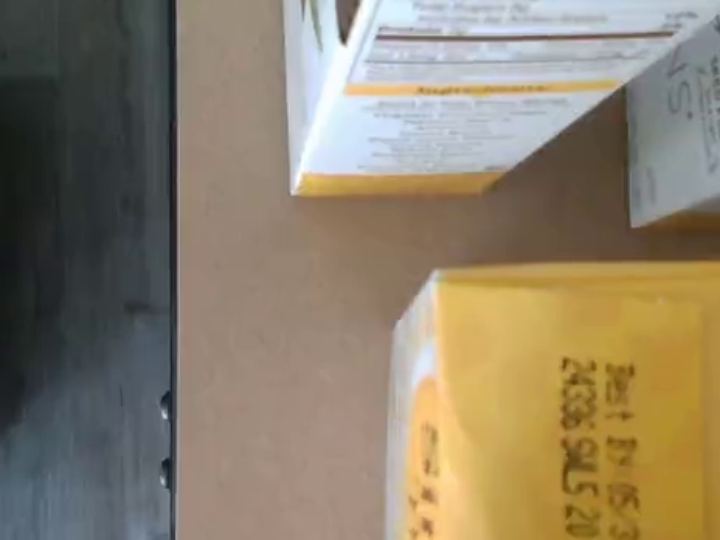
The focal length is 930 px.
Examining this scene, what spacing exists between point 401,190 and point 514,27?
0.114 meters

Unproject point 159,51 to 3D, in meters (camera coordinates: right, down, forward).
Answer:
(-0.210, -0.227, 0.987)

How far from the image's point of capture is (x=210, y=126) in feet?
0.818

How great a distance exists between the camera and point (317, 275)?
0.816 ft

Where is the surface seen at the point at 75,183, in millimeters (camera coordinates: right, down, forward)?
(-291, -88, 956)

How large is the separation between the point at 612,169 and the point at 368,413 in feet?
0.313

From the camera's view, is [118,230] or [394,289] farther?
[118,230]

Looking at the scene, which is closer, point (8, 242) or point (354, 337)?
point (354, 337)

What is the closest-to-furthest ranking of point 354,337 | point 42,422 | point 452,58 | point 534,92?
1. point 452,58
2. point 534,92
3. point 354,337
4. point 42,422

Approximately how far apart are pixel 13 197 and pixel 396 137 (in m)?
0.836

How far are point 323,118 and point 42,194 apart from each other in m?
0.837

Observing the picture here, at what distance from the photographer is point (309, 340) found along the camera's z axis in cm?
24.7

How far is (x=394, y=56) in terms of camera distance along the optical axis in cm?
14.3

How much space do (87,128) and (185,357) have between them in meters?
0.780

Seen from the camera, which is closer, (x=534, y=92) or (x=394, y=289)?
(x=534, y=92)

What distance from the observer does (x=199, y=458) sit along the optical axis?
239 millimetres

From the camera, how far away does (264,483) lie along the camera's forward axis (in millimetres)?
241

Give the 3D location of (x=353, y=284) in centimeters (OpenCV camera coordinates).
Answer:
(-0.2, 0.4, 25.0)

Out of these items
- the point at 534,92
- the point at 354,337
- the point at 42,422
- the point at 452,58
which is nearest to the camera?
the point at 452,58

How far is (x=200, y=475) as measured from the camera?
238mm

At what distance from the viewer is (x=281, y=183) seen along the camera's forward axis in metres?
0.250

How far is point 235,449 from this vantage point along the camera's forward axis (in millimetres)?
240
